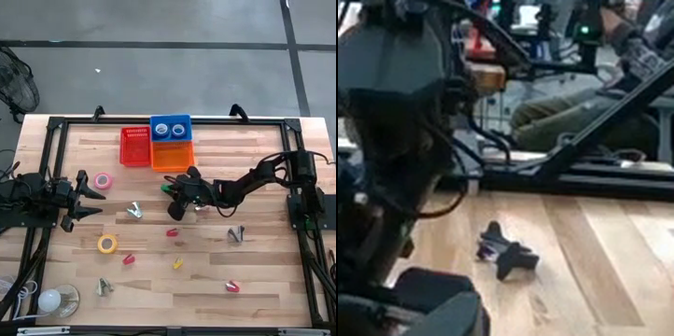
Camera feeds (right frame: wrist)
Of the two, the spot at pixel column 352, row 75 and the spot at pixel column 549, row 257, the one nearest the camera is the spot at pixel column 352, row 75.
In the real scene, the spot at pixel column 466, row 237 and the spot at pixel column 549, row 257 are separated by 0.087 m, point to point.
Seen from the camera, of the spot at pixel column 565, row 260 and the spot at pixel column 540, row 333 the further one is the spot at pixel column 565, row 260.
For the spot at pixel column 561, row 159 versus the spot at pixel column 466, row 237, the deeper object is the spot at pixel column 561, row 159.
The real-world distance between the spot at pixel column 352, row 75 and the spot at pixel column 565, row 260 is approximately 0.335 m.
